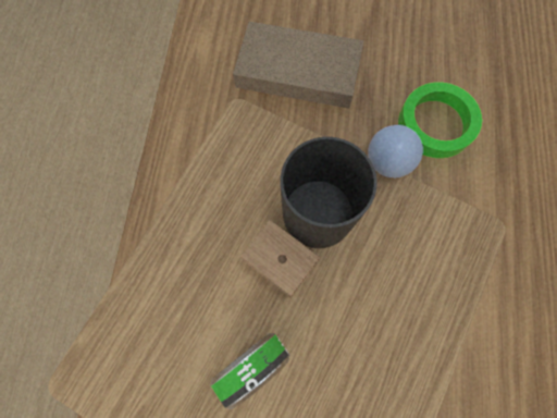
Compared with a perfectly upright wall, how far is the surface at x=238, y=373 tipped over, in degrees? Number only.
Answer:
83
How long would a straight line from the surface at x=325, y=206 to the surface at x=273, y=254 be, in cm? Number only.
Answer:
11.1
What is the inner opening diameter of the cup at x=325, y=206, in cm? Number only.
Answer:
9.1
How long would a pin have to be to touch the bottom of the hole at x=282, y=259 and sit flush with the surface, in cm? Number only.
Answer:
1.1
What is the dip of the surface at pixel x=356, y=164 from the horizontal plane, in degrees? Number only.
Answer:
90
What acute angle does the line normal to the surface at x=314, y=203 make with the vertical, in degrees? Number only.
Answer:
0
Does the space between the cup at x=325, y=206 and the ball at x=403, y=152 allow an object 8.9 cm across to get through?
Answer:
no
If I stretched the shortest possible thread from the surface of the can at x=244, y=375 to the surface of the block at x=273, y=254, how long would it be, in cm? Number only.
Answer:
4.3
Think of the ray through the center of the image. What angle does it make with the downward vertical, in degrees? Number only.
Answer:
16
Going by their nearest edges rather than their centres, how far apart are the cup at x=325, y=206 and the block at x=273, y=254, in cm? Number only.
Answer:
0.7
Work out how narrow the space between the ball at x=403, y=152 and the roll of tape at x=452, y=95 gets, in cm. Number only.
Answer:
0.9
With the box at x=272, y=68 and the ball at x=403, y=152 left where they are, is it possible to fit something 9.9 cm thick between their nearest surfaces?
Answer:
no
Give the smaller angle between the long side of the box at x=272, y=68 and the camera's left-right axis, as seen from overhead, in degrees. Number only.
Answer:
13
